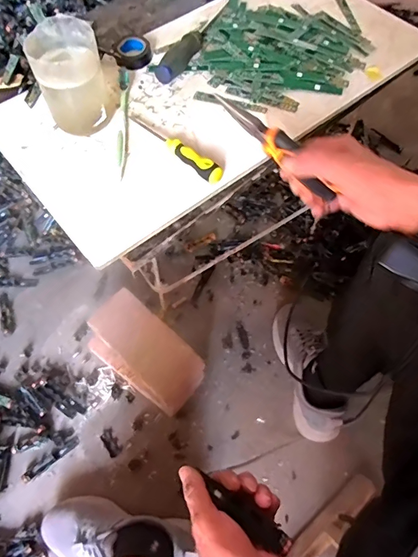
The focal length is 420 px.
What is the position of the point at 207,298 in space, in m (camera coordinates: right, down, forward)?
(-0.004, 0.044, 0.905)

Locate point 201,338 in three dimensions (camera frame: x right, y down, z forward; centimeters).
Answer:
(-1.7, 12.4, 86.7)

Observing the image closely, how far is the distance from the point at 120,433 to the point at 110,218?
463 millimetres

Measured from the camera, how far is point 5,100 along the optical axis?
0.546 metres

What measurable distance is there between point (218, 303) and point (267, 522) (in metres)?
0.562

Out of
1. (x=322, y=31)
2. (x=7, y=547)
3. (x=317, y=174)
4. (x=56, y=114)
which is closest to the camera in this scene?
(x=317, y=174)

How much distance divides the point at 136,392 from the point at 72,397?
0.119 meters

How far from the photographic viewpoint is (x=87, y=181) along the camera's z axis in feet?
1.604

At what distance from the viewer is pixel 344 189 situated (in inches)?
15.00

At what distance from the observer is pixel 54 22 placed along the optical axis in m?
0.450

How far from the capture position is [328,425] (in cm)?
69.7

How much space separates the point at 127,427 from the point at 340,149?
2.021 feet

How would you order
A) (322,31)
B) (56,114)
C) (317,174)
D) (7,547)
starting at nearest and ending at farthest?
(317,174)
(56,114)
(322,31)
(7,547)

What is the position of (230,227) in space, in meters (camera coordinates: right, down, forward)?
(0.051, -0.122, 0.982)

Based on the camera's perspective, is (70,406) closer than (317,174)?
No

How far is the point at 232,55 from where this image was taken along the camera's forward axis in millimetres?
571

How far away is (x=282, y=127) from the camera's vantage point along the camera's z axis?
537 mm

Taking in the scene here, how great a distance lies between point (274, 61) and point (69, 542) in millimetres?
759

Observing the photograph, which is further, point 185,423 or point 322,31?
point 185,423

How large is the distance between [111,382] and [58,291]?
0.235 meters

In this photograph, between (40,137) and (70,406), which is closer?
(40,137)

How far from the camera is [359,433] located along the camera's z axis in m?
0.748

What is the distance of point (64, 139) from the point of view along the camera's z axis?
51.3cm
